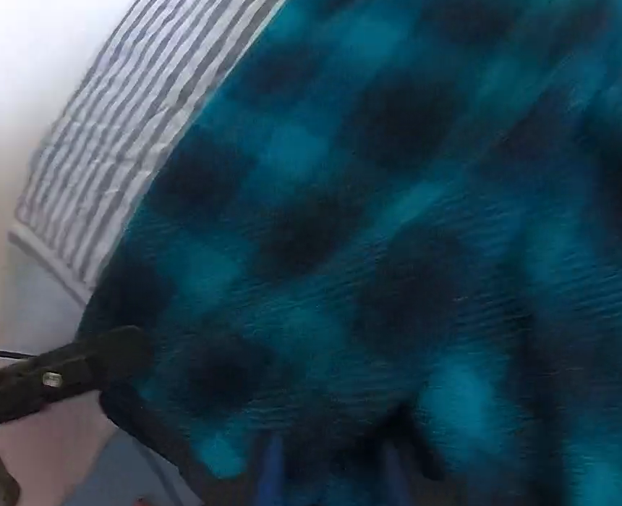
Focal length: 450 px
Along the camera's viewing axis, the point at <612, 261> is 10.0 centimeters out.
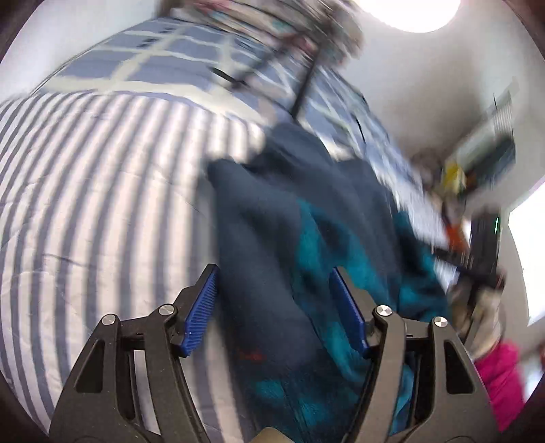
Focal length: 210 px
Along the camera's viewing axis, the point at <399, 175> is 48.5 centimeters out.
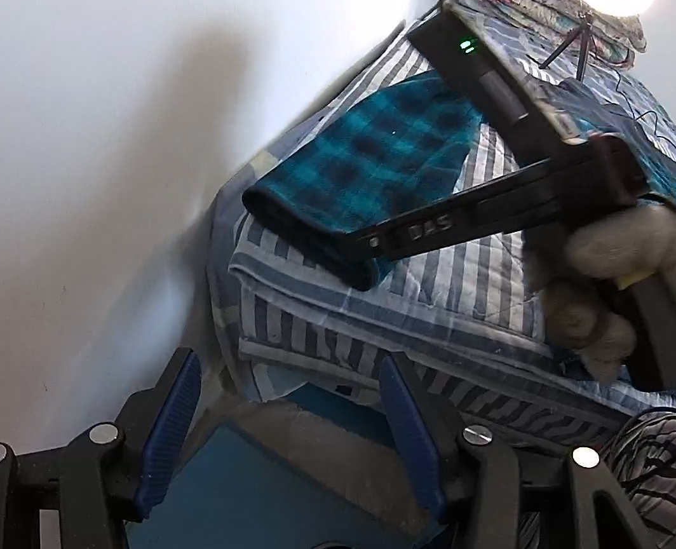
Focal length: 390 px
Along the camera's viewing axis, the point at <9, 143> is 11.8 centimeters out.
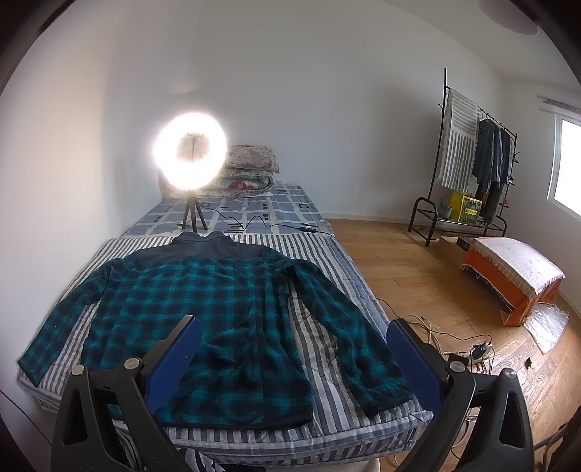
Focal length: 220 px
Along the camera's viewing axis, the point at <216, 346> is 38.4 centimeters out.
